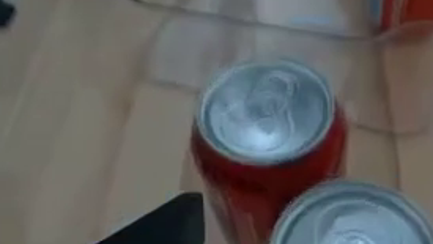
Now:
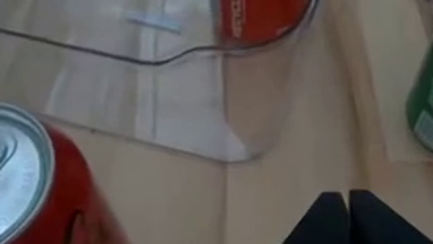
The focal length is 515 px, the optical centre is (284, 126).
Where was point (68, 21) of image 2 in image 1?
[243, 25]
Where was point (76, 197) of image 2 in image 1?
[342, 126]
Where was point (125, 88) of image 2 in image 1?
hidden
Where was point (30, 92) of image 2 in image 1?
hidden
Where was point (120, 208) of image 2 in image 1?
hidden
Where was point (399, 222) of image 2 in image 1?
on the gripper
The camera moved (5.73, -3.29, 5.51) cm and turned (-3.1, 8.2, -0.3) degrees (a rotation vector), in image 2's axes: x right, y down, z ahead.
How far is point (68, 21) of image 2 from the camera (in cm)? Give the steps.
Same point in image 1: (243, 25)
Lens distortion: small
Corrected for the turn = (243, 25) rotated by (3.1, -8.2, 0.3) degrees = (167, -7)
Disparity in x = 167 - 68 = 99 px
Pixels from centre = 167 - 284 = -117 px
Depth = (focal length × move right - pixels from centre × move ahead) / disparity = (515 × 5.73 - (-117) × 5.51) / 99 = (2950.95 - (-644.67)) / 99 = 3595.62 / 99 = 36.3 cm
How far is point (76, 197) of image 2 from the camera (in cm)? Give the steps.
Same point in image 1: (342, 126)
Lens distortion: small
Corrected for the turn = (342, 126) rotated by (3.1, -8.2, 0.3) degrees = (268, 98)
Disparity in x = 268 - 76 = 192 px
Pixels from centre = 268 - 284 = -16 px
Depth = (focal length × move right - pixels from centre × move ahead) / disparity = (515 × 5.73 - (-16) × 5.51) / 192 = (2950.95 - (-88.16)) / 192 = 3039.11 / 192 = 15.8 cm
